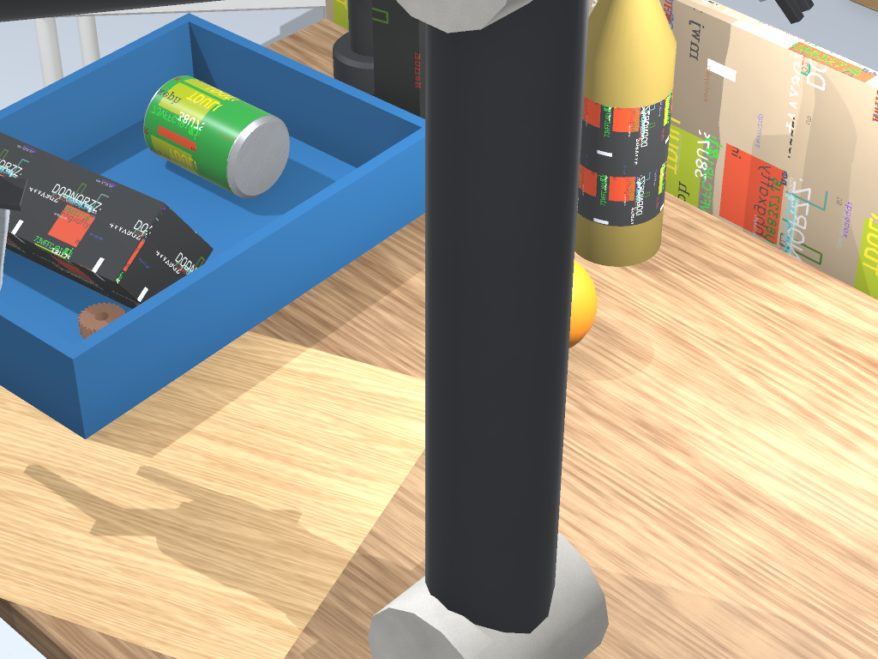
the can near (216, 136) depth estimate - 1.62 metres
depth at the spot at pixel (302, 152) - 1.72 metres
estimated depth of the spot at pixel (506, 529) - 0.96 metres
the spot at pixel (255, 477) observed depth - 1.39 metres
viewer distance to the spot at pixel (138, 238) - 1.45 metres
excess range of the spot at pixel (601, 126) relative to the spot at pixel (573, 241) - 0.62 metres
